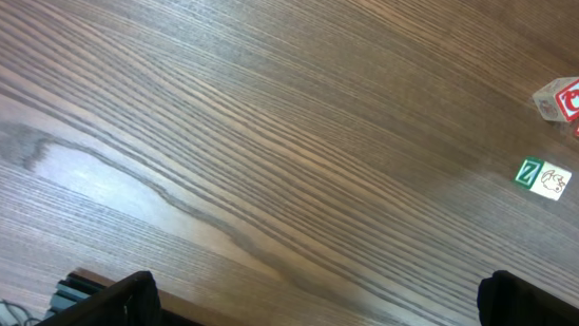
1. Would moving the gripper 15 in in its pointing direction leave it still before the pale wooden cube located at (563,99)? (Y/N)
N
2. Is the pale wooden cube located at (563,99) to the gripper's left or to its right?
Confirmed: right.
